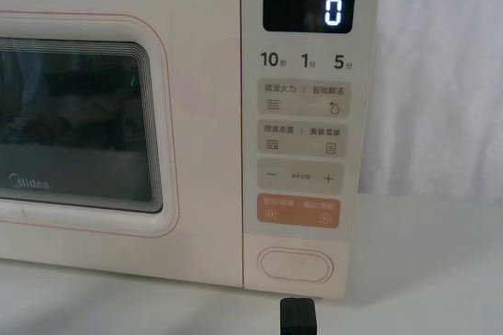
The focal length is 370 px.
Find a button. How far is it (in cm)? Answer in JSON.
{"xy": [296, 265], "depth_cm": 27.8}
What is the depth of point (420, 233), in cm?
41.2
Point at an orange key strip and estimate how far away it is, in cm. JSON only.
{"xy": [298, 211], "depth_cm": 25.9}
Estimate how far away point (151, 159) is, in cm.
26.7
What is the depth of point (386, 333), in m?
0.273
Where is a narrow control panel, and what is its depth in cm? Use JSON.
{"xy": [304, 124], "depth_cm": 23.6}
